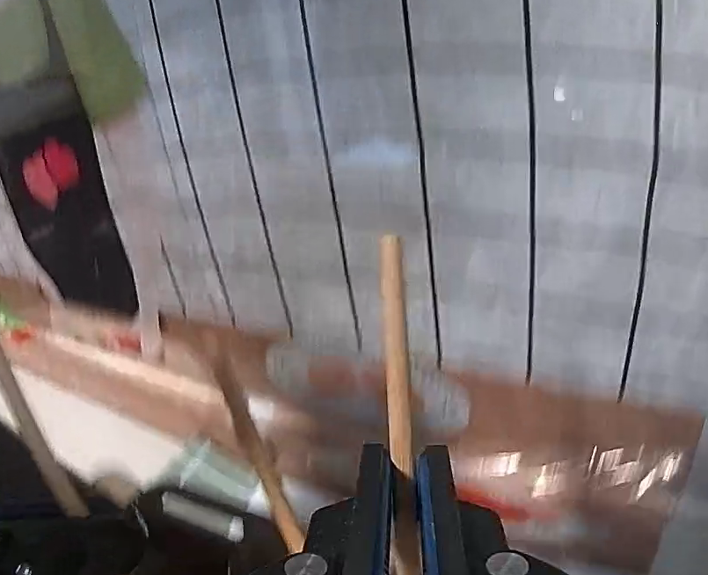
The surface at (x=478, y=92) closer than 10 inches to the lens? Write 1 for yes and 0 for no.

1

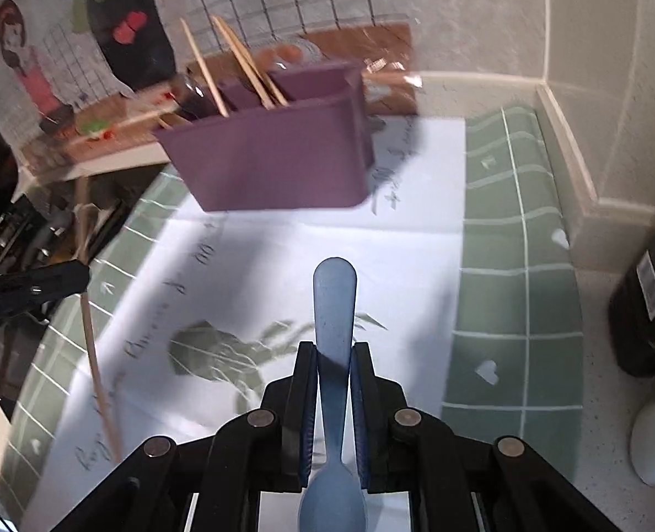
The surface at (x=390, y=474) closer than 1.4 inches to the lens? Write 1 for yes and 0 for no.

0

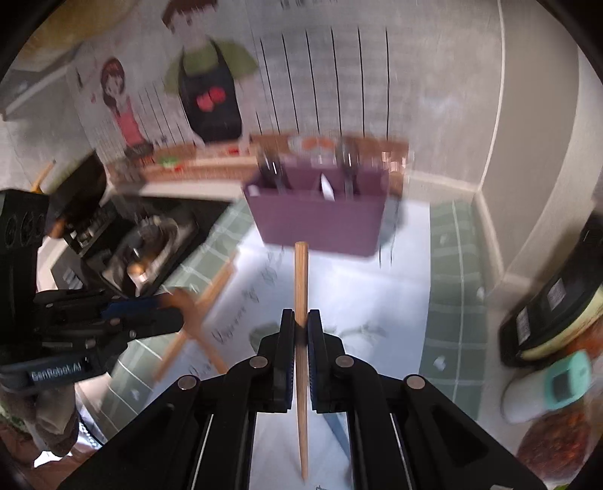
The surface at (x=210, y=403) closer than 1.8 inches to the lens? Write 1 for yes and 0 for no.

0

